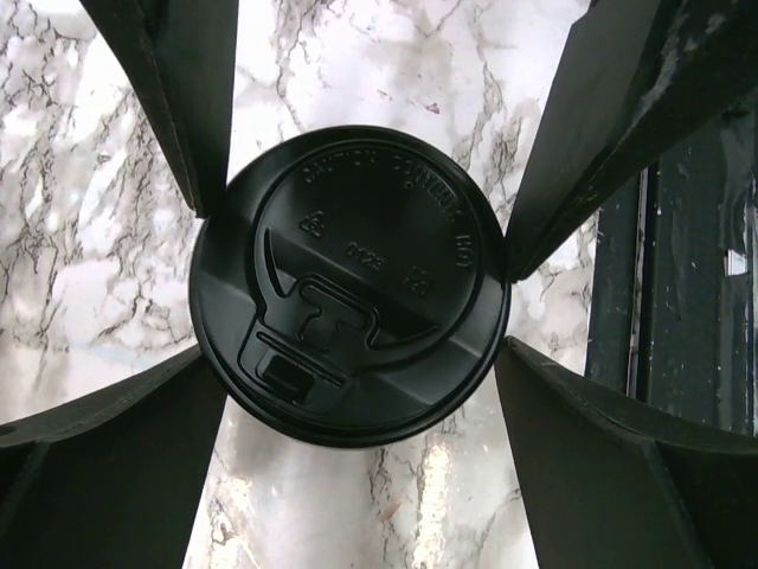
Q1. To get my fingers lined up with the round black sip lid seen at x=351, y=293, which way and how far do I move sideways? Reply in plain English.
A1. About 0.1 centimeters left, I think.

